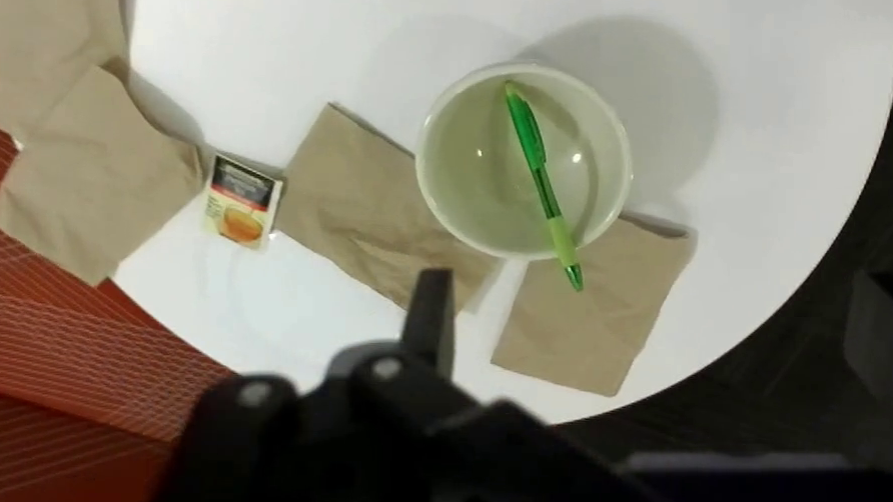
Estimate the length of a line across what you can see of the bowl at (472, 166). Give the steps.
Real size ≈ 13.2 cm
Edges: (423, 128), (627, 196)
Size in pixels = √((627 − 423)² + (196 − 128)²) = 215 px
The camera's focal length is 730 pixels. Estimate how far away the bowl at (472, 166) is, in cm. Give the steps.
Distance from the camera = focal length × real size / size in pixels = 730 × 13.2 / 215 = 44.8 cm
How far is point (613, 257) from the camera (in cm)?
54.3
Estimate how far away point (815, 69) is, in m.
0.468
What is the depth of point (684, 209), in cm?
52.6
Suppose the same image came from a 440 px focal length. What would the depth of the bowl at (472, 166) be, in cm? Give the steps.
Distance from the camera = focal length × real size / size in pixels = 440 × 13.2 / 215 = 27.0 cm
